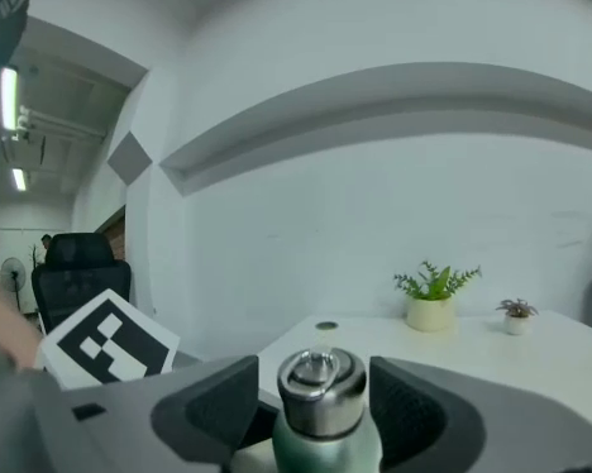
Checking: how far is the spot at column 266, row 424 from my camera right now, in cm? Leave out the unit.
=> 12.6
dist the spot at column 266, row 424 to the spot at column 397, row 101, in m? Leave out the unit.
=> 0.844
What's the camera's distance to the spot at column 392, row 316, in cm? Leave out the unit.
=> 50.4
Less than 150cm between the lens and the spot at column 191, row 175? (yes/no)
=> Yes
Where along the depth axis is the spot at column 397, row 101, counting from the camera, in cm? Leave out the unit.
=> 54.0
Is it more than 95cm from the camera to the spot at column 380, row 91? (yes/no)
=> No
